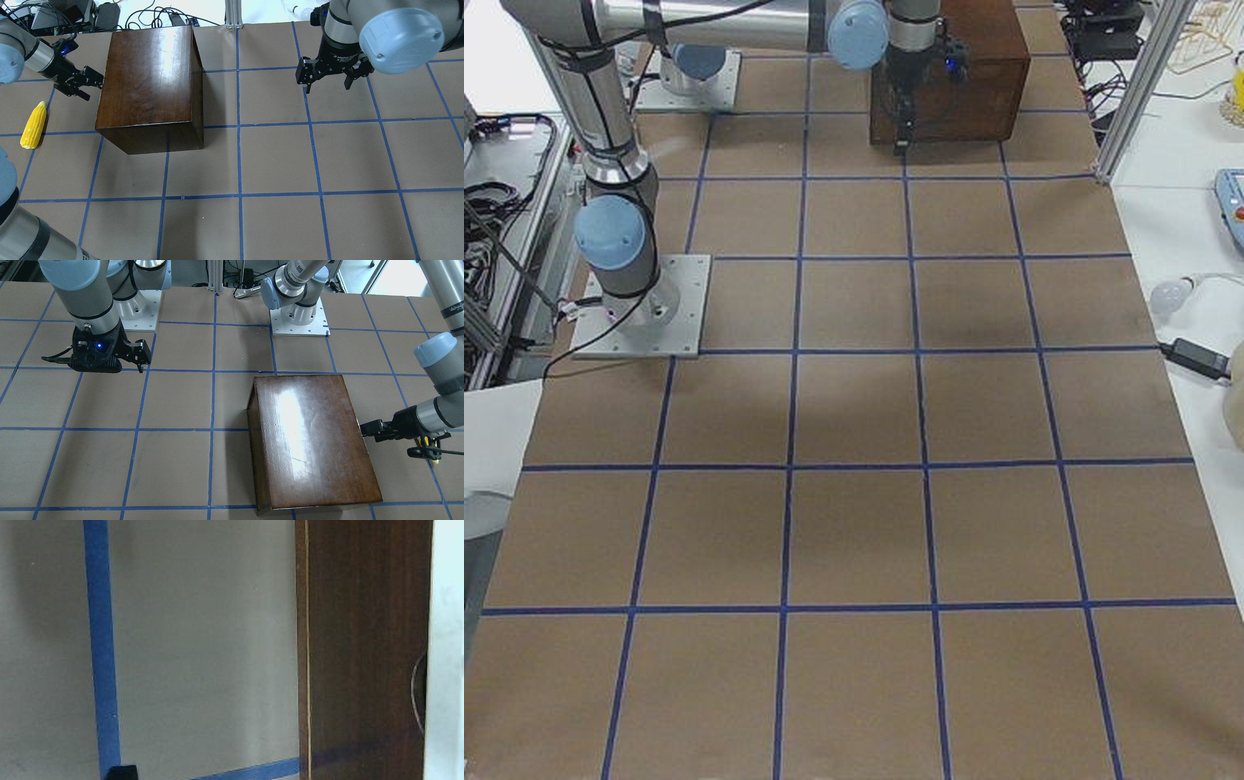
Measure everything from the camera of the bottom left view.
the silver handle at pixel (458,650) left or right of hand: right
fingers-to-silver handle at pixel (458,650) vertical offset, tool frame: up 4.7 cm
